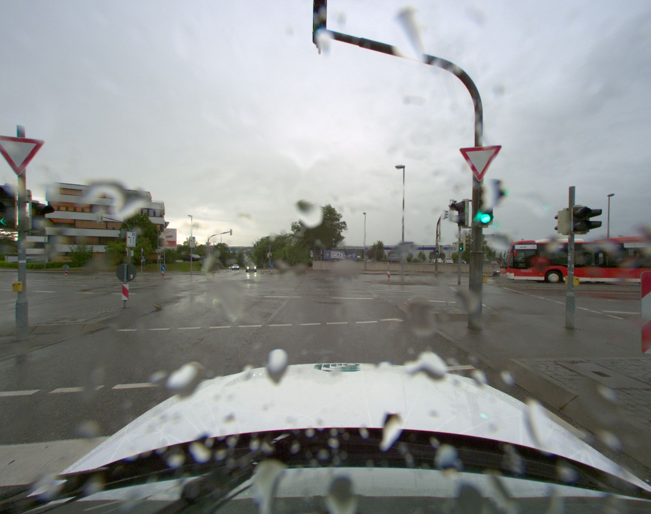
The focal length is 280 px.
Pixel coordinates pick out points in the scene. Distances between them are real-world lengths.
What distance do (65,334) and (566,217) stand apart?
1153cm

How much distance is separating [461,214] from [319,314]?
14.7 ft

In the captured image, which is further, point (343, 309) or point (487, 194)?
point (343, 309)

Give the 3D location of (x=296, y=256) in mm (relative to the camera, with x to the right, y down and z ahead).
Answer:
(-6914, 14, 67091)

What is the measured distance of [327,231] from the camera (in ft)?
160

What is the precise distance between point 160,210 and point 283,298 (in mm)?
63289

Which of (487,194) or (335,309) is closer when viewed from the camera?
(487,194)

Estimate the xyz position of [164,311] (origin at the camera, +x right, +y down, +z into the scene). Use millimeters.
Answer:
(-5190, 1743, 9258)

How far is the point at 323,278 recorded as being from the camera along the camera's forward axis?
2493 cm

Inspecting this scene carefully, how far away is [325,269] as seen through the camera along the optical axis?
148ft

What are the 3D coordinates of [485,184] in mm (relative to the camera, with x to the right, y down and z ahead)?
(3368, -1502, 5802)

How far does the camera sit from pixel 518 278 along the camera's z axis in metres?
19.2

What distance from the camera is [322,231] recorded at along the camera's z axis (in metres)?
49.4

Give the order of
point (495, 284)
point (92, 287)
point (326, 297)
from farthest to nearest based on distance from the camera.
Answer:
1. point (495, 284)
2. point (326, 297)
3. point (92, 287)

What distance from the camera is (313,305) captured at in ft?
31.1

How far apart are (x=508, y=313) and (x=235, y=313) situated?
26.3 ft

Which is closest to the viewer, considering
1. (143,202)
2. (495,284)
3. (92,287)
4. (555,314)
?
(555,314)

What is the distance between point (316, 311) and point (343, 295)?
3.82m

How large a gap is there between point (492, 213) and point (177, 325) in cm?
772

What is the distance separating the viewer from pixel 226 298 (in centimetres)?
1210

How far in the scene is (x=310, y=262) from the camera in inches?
2080

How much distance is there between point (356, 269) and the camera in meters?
40.4

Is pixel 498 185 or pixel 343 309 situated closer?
pixel 498 185
